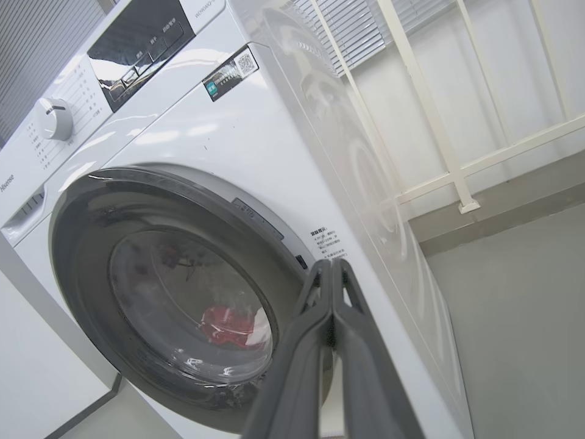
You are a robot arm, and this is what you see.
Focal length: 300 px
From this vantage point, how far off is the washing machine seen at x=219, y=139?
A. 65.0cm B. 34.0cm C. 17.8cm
B
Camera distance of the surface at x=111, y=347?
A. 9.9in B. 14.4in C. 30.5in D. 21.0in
D
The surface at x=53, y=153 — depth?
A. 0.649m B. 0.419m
B
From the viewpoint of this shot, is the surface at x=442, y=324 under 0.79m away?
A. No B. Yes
B
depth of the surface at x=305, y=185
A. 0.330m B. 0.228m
A
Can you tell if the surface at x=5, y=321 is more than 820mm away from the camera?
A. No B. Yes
B
